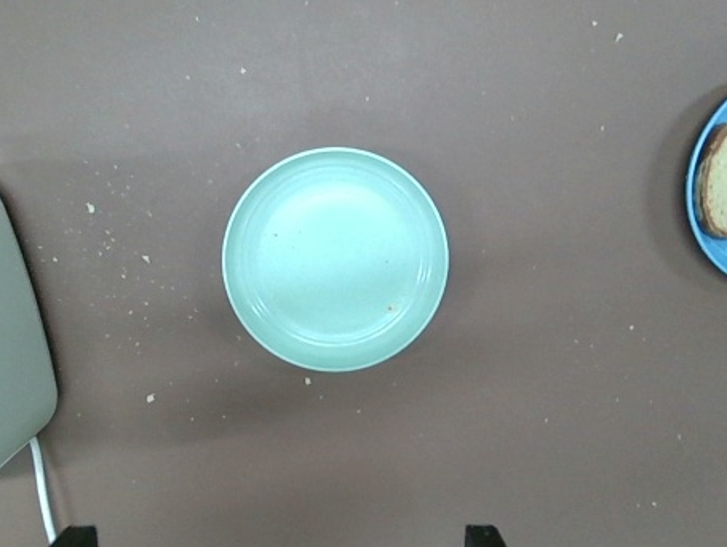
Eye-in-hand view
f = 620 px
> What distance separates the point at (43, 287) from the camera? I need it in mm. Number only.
549
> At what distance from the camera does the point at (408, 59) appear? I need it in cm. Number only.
54.5
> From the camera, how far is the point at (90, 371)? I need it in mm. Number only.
566
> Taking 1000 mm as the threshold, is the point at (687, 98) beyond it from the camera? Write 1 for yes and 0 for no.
0
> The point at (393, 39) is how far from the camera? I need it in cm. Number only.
54.1
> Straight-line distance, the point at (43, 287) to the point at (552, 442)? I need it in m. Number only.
0.508
